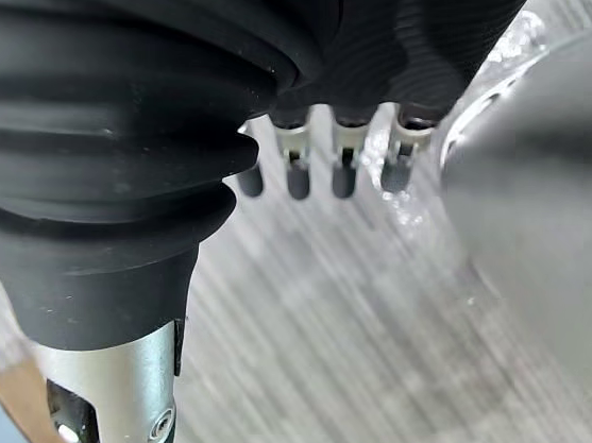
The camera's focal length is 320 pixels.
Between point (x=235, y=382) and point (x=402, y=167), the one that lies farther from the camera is point (x=235, y=382).
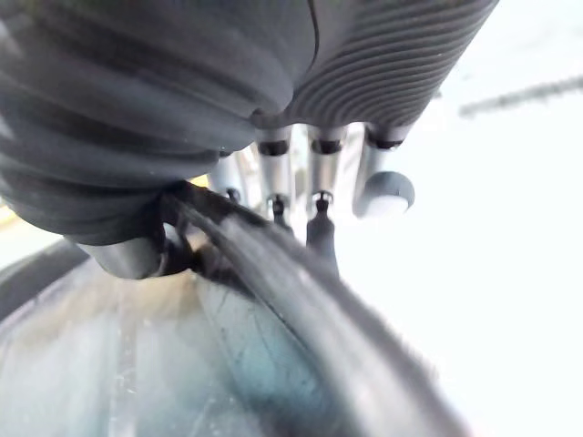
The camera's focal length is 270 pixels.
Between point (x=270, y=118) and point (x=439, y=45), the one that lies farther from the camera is point (x=270, y=118).
